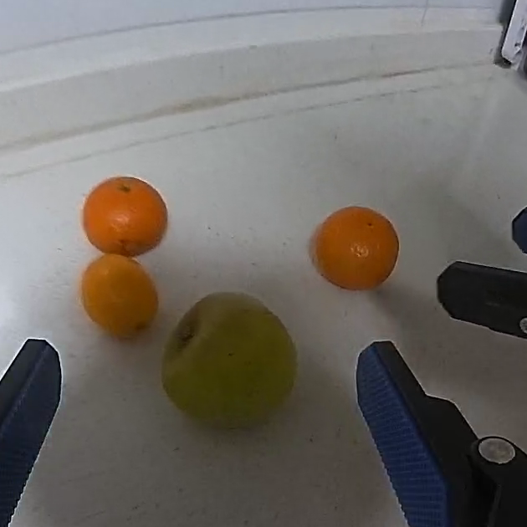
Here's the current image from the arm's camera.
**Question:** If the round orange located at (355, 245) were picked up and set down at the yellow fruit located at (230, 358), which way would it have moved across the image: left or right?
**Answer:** left

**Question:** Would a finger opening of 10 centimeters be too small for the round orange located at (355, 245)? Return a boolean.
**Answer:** false

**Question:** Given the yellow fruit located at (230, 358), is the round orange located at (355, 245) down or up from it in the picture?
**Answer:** up

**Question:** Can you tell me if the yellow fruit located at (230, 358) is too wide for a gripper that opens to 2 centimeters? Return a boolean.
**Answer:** true

